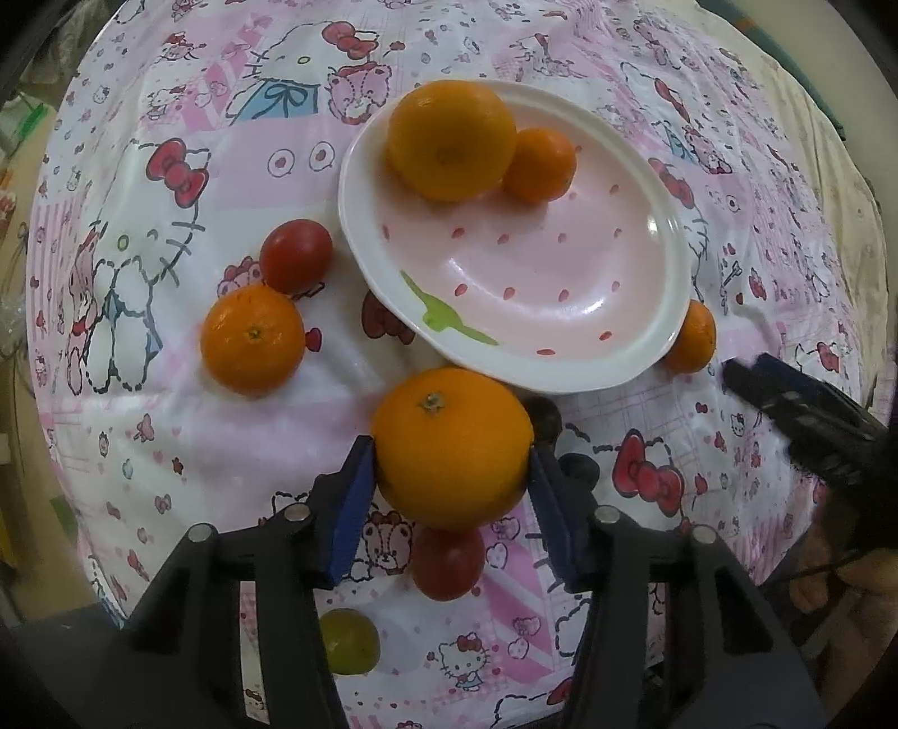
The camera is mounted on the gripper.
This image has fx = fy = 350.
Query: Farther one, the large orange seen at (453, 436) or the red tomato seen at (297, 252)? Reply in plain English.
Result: The red tomato lies farther out.
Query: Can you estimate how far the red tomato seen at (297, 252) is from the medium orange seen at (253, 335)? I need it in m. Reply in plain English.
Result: About 0.039 meters apart.
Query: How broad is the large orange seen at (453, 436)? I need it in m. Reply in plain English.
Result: It's about 0.052 meters across.
